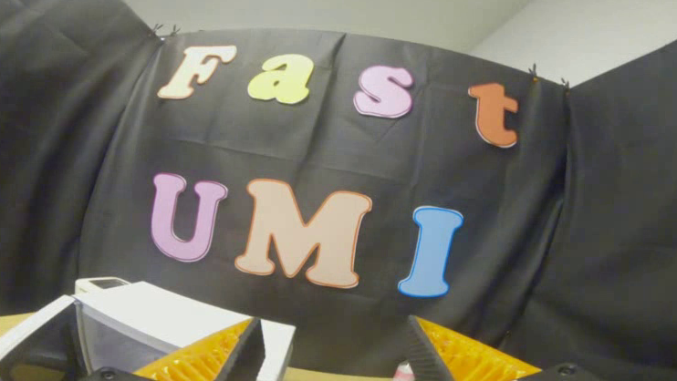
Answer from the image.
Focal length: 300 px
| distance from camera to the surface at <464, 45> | 2.24 meters. |
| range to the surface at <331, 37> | 0.97 meters. |
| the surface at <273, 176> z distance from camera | 0.86 meters. |
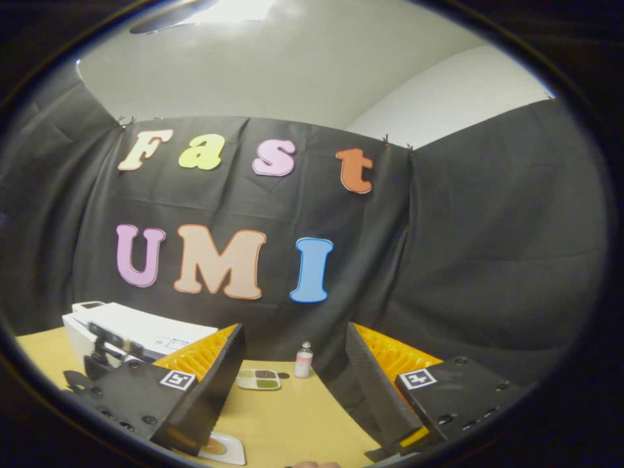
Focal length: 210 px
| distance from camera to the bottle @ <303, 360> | 0.65 meters. |
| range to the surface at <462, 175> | 0.70 meters. |
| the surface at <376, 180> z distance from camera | 1.01 meters. |
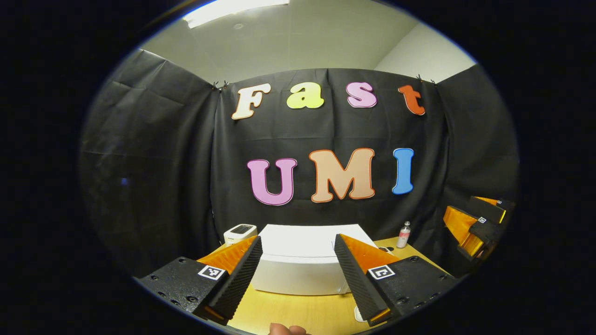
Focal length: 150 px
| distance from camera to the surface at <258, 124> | 0.86 meters. |
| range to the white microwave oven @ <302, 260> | 0.34 meters. |
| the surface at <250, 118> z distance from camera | 0.87 meters. |
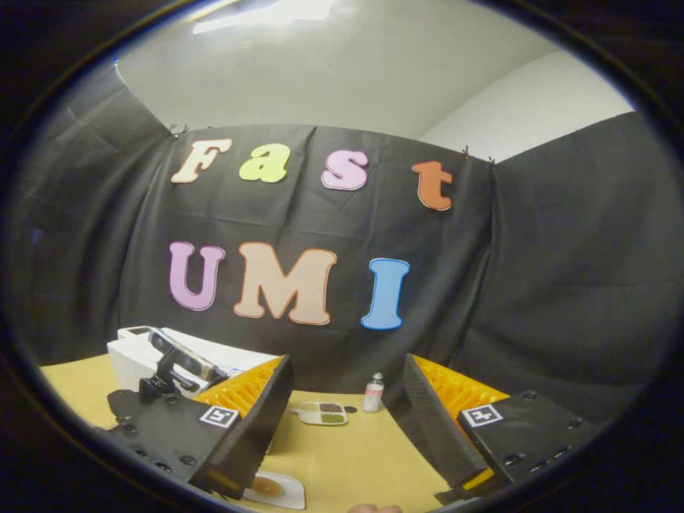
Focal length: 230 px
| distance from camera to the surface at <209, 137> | 0.87 meters. |
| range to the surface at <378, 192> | 0.91 meters. |
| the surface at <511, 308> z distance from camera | 0.66 meters. |
